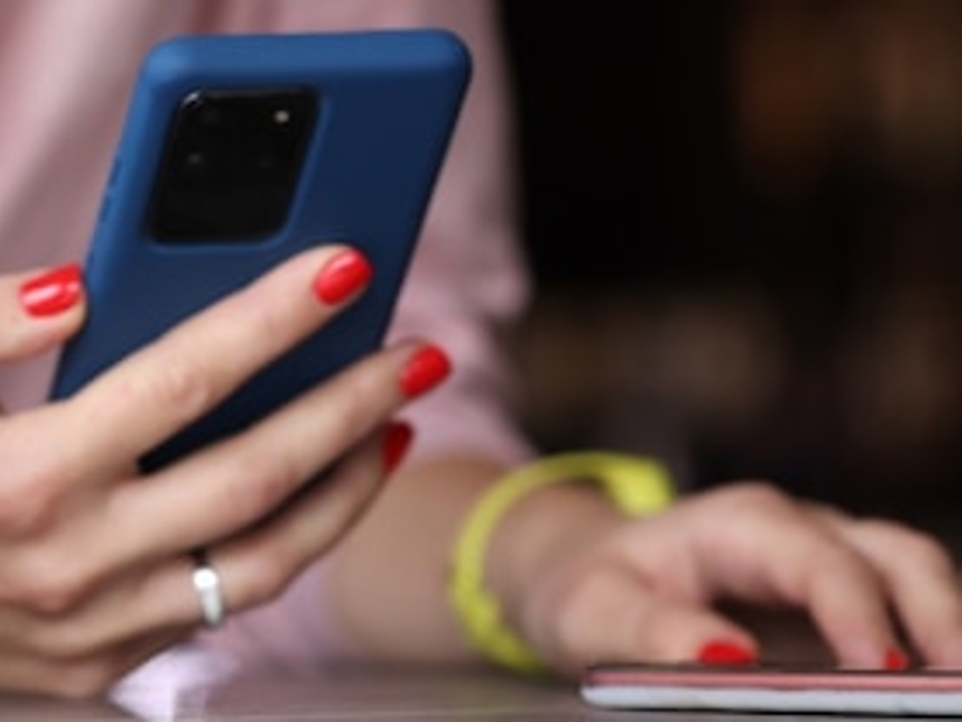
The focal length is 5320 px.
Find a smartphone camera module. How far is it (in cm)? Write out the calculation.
Location: (230, 164)
Edges: (158, 237), (310, 91)
Apparent span = √((310 - 158)² + (237 - 91)²) = 211 px
True span ≈ 4.8 cm
Depth = focal length × true span / apparent span = 5320 × 4.8 / 211 = 121.0 cm
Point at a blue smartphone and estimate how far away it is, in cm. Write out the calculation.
Location: (265, 196)
Edges: (64, 397), (421, 29)
Apparent span = √((421 - 64)² + (397 - 29)²) = 513 px
True span ≈ 11.8 cm
Depth = focal length × true span / apparent span = 5320 × 11.8 / 513 = 122.4 cm
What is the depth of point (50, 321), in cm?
123.1
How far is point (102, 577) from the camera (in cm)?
127.8
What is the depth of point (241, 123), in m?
1.210
